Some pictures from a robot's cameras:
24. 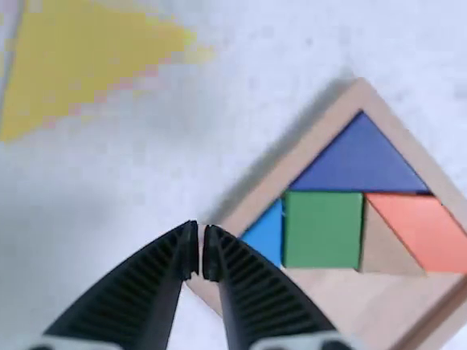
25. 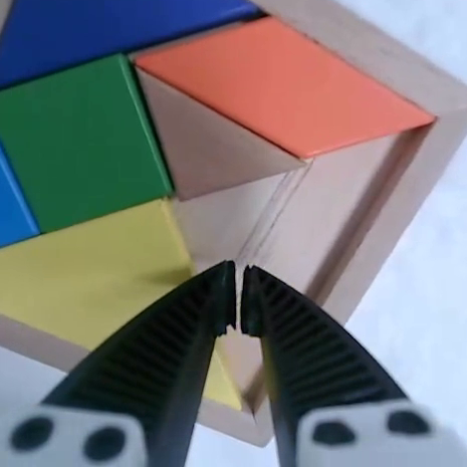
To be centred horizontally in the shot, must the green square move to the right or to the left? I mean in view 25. right
